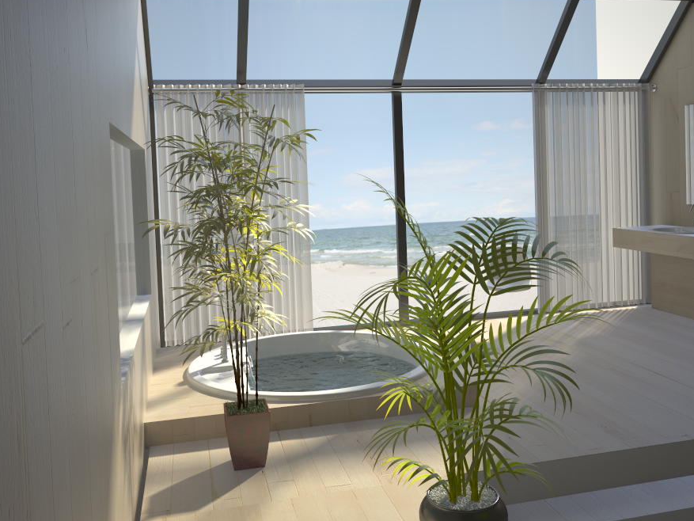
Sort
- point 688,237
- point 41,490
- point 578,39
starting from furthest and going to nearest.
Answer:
point 578,39
point 688,237
point 41,490

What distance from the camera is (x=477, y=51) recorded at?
16094mm

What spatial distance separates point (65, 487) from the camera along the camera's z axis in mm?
1458

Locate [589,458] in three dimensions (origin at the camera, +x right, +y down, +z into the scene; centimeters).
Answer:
(113, 92, 331)

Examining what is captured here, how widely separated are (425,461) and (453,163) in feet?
44.8

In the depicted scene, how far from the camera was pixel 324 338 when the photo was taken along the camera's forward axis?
5.37 meters

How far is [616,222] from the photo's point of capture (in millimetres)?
6493

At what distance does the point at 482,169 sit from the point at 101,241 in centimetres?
1494

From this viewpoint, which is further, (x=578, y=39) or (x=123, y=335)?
(x=578, y=39)

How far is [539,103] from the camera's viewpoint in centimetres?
615

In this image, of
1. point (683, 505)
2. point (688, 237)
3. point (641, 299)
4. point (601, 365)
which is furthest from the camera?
point (641, 299)

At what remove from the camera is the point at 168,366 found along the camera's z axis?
470 centimetres

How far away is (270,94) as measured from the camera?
564 cm

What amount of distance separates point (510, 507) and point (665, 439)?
878mm

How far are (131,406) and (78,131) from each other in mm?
1541

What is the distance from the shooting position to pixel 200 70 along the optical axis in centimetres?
1530

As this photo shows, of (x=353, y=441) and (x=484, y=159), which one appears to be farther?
(x=484, y=159)

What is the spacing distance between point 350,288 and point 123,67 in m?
13.6

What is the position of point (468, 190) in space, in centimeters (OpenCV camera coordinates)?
(288, -166, 1650)

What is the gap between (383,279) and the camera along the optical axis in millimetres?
16722

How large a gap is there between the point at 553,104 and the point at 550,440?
12.1ft

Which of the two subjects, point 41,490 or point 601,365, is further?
point 601,365

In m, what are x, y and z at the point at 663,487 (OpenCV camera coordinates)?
(1.48, 1.06, 3.34)
